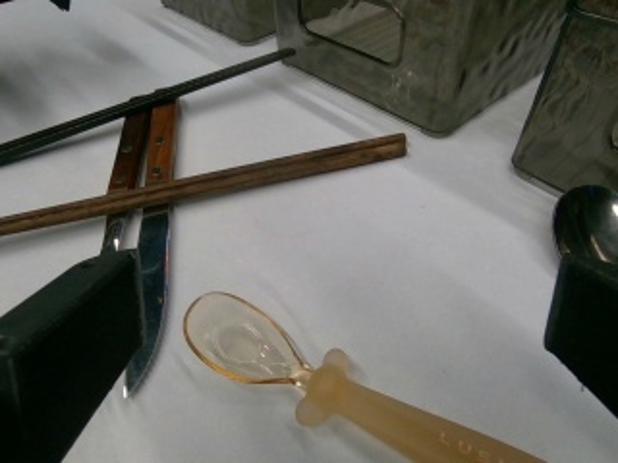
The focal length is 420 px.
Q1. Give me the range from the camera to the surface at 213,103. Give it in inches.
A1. Roughly 10.9 in from the viewpoint.

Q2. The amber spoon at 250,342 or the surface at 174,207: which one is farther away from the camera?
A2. the surface at 174,207

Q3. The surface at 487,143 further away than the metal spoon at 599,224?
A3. yes

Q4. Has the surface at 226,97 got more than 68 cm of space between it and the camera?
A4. no

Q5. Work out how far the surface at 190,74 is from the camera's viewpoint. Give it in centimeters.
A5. About 30.9 cm.

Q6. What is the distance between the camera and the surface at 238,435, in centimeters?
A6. About 13.6 cm from the camera.

